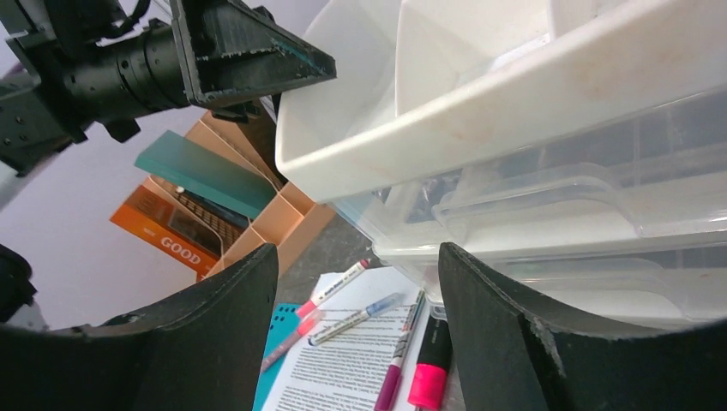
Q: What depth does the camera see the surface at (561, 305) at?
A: 8.5 centimetres.
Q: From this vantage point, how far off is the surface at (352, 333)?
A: 42.3 centimetres.
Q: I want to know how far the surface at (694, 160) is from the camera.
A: 12.5 centimetres.
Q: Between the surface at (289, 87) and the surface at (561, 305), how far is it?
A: 19.0 centimetres.
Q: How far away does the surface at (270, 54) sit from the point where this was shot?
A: 22.3 centimetres.
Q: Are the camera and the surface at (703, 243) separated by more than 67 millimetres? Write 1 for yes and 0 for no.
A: 1
